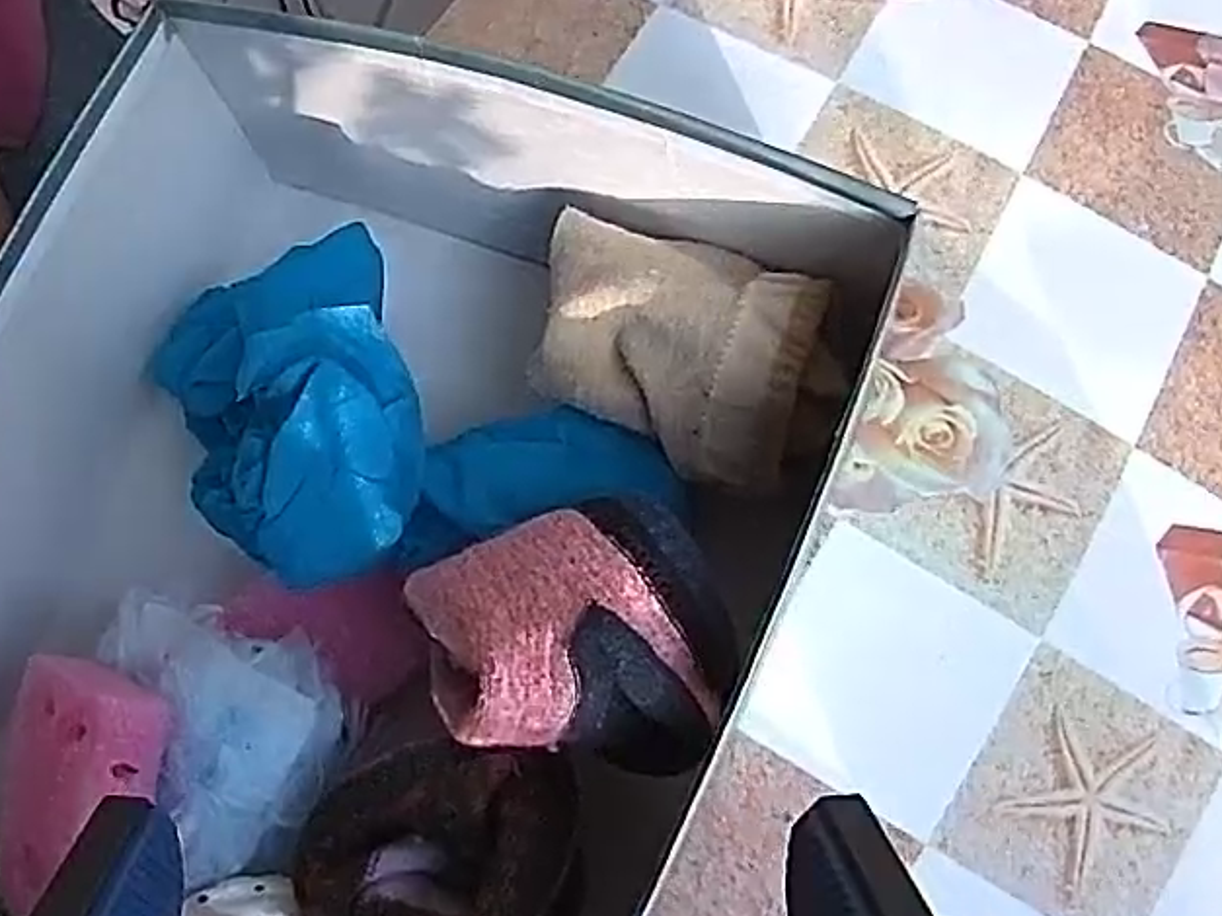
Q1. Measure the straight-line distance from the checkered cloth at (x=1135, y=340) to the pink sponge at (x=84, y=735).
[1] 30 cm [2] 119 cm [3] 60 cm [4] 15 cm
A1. 1

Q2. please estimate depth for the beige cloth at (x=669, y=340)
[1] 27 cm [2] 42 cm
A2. 1

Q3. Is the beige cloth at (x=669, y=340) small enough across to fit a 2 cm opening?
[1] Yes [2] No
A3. 2

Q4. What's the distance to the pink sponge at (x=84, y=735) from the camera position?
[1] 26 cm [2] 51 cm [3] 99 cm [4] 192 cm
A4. 1

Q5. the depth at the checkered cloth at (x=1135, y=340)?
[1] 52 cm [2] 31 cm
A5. 2

